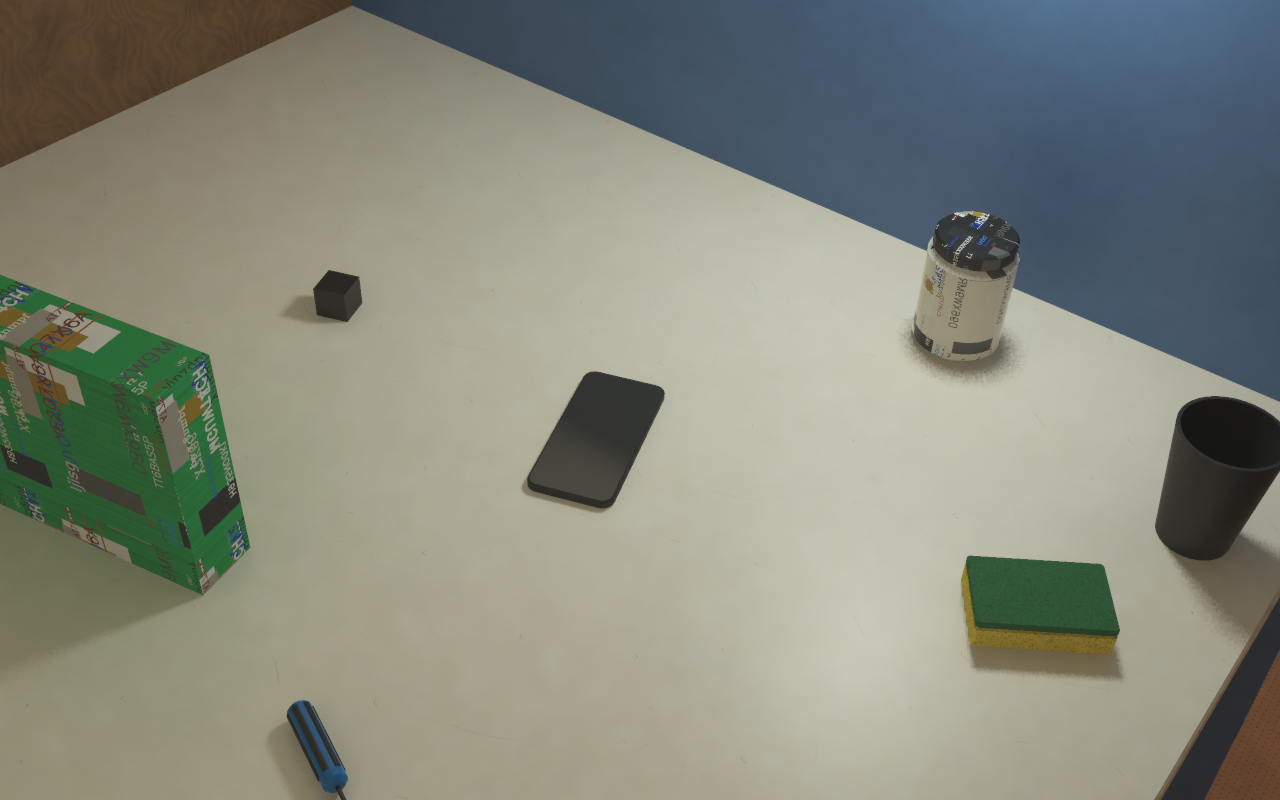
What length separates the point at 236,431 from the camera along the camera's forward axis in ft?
3.845

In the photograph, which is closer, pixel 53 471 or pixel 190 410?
pixel 190 410

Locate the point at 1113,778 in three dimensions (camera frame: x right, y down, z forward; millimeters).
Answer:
(310, 248, 946)

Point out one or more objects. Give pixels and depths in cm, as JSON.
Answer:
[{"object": "jar", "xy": [966, 286], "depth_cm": 120.9}, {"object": "phone", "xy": [596, 440], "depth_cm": 116.5}]

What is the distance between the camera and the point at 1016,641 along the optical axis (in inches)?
40.10

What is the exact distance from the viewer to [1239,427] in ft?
3.556

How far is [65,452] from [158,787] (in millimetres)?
247

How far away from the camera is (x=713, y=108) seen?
147.1 centimetres

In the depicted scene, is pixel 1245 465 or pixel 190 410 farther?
pixel 1245 465

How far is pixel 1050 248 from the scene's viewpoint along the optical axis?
1.305 metres

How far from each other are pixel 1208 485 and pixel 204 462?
71.0 centimetres

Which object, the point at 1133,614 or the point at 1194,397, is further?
the point at 1194,397

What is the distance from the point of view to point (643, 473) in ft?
3.771

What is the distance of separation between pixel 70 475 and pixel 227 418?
176 mm

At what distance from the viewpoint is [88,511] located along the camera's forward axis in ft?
3.425

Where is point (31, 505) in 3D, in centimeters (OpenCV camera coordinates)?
(-45.5, 7.9, 107.9)

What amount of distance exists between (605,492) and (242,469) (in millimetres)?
288

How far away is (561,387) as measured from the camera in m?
1.226
